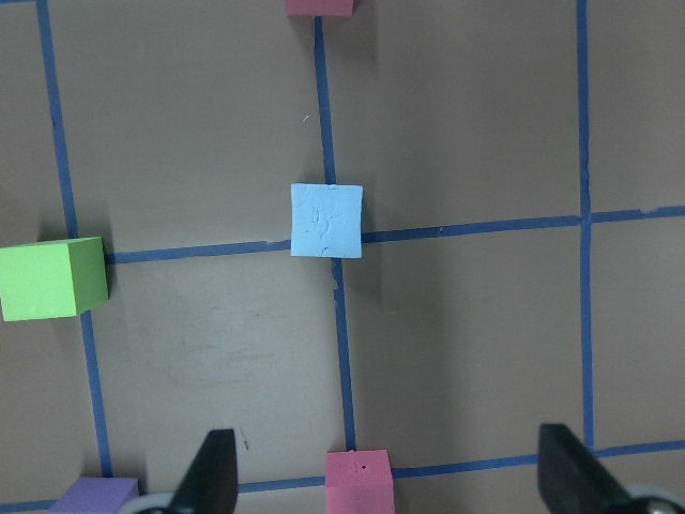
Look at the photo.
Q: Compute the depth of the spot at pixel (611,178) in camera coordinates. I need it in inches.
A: The depth is 18.6in.
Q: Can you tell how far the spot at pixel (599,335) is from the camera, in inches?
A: It's roughly 19.3in from the lens.
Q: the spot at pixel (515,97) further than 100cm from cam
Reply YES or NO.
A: NO
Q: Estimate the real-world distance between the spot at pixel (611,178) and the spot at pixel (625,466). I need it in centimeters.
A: Approximately 29.4cm.
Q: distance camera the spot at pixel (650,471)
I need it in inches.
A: 20.0in or so.
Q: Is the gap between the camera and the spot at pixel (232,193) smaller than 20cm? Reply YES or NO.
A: NO
